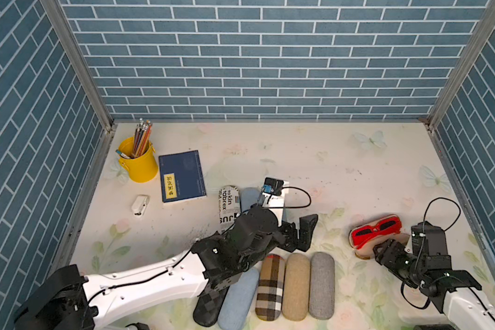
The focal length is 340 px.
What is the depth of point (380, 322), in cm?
81.5
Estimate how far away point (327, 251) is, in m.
0.926
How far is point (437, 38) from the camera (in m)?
1.015
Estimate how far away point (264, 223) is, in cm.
58.0
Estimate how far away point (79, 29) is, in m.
0.990
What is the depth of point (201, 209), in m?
1.013
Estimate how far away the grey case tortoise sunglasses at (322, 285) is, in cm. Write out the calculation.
Endpoints: (322, 252), (322, 318)
Actual span: about 15.7 cm
Span in the image = 318 - 252 = 66 px
Distance = focal length * actual span / span in the image = 340 * 15.7 / 66 = 80.9 cm
